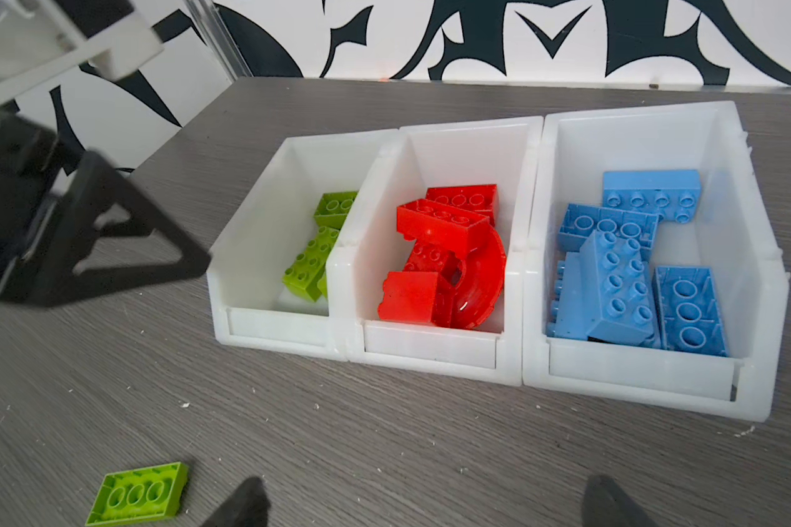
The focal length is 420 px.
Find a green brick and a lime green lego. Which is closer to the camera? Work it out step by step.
Green brick: pixel (336, 201), depth ~ 41.4 cm
Lime green lego: pixel (140, 493), depth ~ 29.1 cm
Compare the depths: 29.1 < 41.4
Closer: lime green lego
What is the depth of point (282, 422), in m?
0.307
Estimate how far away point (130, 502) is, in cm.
29.0
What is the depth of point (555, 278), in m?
0.282
